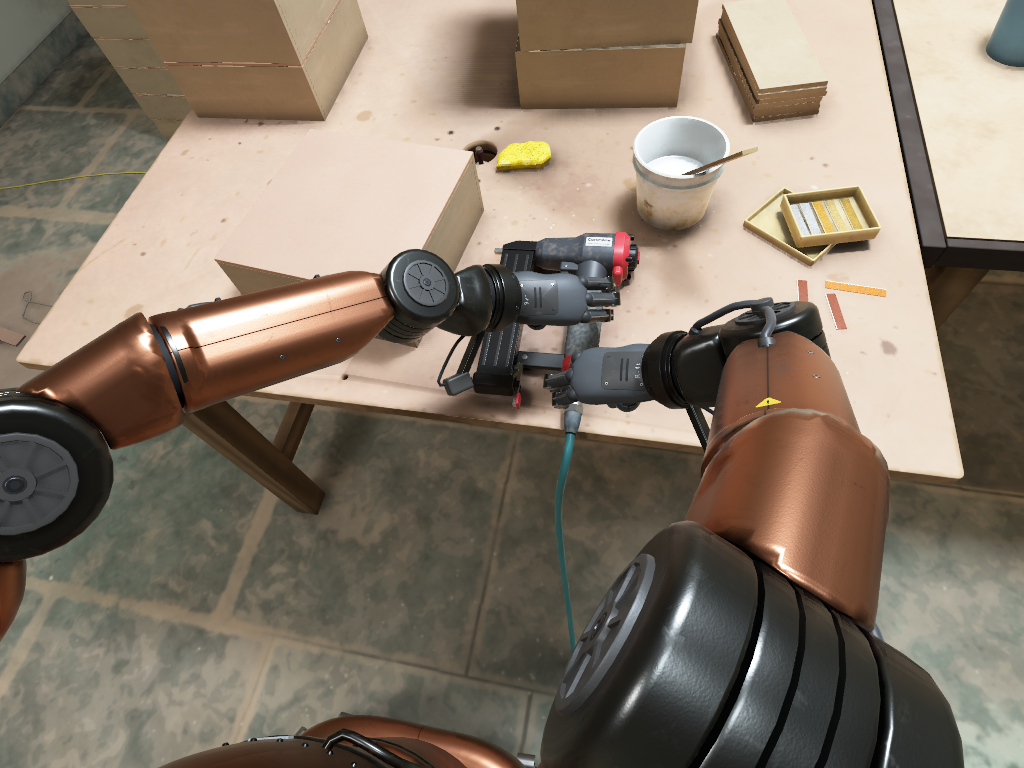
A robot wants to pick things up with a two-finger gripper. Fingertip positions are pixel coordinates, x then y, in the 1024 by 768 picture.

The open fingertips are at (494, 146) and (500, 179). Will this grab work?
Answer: No

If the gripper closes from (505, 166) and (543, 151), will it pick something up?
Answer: No

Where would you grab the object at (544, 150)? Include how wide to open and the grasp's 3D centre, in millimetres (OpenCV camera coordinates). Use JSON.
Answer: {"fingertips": [[495, 161], [554, 160]], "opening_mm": 90, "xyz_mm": [20, -340, 902]}

